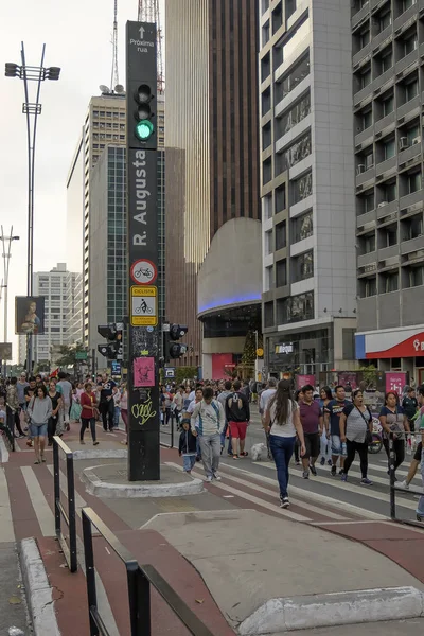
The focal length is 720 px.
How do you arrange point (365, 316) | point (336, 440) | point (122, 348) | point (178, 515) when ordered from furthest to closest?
point (365, 316), point (122, 348), point (336, 440), point (178, 515)

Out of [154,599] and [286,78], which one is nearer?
[154,599]

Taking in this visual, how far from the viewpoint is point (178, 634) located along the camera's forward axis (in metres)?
2.88

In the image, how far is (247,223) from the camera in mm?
76562

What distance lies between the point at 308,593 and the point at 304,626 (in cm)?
32

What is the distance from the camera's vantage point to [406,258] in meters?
41.8

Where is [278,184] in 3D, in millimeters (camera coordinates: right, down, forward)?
(5332, -10707, 57625)

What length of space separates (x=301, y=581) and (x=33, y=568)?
243 centimetres

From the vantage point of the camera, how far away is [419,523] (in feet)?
27.3

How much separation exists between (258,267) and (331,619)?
232ft

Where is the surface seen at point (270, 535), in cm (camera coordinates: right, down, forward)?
(57, 212, 698)

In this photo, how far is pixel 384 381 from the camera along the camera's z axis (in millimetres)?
26312

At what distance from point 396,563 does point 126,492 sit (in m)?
5.07

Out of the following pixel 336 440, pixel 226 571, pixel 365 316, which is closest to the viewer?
pixel 226 571

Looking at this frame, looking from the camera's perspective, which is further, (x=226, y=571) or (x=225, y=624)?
(x=226, y=571)

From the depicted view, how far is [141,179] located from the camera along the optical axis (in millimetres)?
11195

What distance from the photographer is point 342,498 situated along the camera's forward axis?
11.1 m

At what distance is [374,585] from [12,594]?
9.89 feet

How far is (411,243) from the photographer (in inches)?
1614

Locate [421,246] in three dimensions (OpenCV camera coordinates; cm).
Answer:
(1174, -401, 4016)

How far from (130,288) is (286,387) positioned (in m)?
2.90

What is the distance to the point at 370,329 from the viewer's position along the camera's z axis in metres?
46.4

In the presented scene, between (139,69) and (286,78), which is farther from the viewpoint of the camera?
(286,78)
